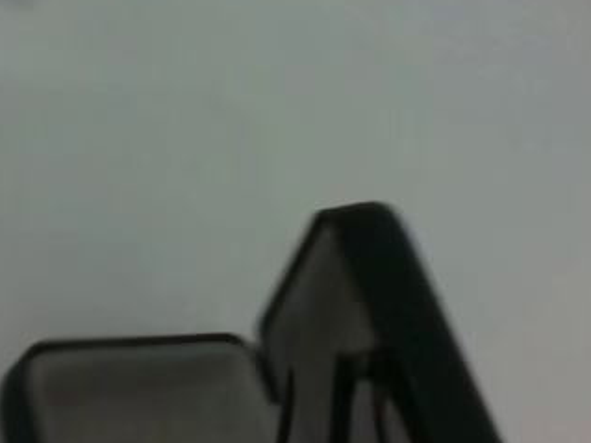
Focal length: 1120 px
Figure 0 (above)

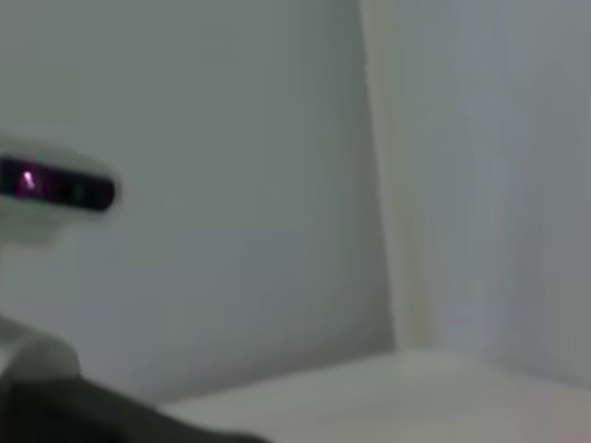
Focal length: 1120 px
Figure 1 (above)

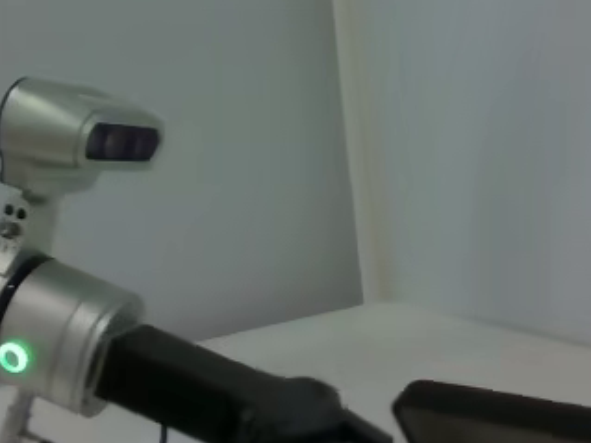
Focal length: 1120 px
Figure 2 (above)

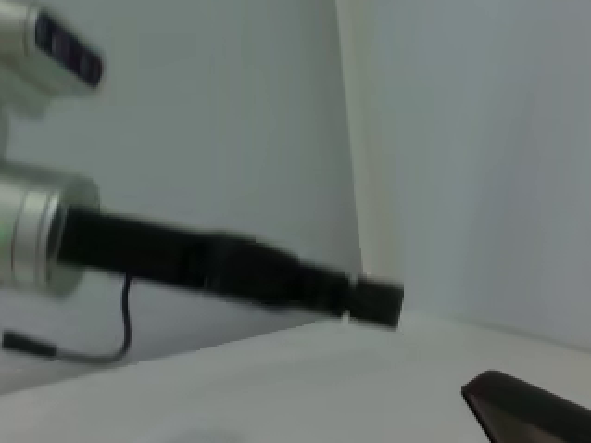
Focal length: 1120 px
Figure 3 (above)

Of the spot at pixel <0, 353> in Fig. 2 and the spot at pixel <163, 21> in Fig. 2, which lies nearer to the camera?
The spot at pixel <0, 353> in Fig. 2 is the nearer one.
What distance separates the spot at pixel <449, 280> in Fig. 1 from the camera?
The spot at pixel <449, 280> in Fig. 1 sits about 957 mm away.
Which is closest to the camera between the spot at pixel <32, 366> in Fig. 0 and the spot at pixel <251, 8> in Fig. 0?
The spot at pixel <32, 366> in Fig. 0, I think.
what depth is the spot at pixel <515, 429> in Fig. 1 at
Roughly 793 mm.
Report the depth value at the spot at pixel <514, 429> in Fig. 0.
Maybe 397 mm.
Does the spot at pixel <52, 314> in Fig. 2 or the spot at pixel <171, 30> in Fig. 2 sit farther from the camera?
The spot at pixel <171, 30> in Fig. 2 is farther.
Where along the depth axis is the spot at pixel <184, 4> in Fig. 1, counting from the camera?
Looks like 875 mm.
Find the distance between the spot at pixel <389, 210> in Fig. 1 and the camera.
Somewhere near 991 mm.
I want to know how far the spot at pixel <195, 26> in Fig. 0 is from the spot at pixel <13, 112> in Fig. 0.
Around 97 mm.
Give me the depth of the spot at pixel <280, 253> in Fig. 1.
943 mm from the camera.
